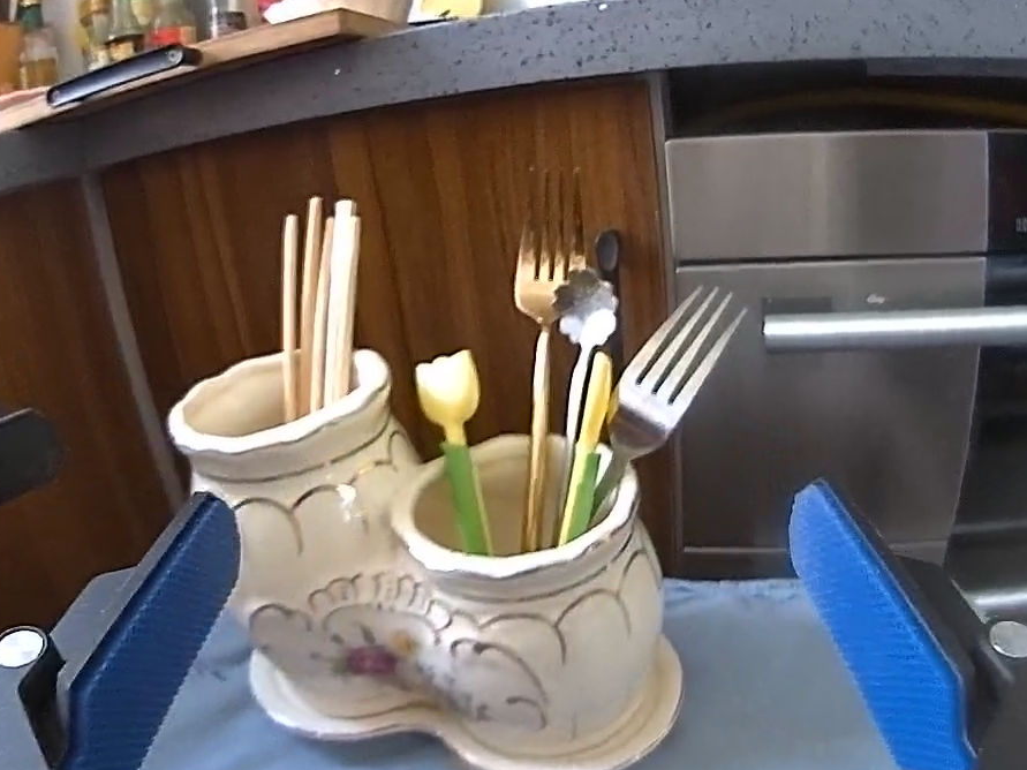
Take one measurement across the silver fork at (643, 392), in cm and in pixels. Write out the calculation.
Real size ~ 2.3 cm
Opposite edges: (620, 378), (681, 416)
Size in the image = sqrt((681 - 620)**2 + (416 - 378)**2) = 72 px
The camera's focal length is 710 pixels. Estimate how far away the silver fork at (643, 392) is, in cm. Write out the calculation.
Depth = focal length * real size / size in the image = 710 * 2.3 / 72 = 22.7 cm
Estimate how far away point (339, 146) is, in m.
0.463
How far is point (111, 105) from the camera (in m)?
0.463
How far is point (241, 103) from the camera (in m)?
0.443
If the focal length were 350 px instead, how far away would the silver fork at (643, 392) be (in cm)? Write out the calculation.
Depth = focal length * real size / size in the image = 350 * 2.3 / 72 = 11.2 cm
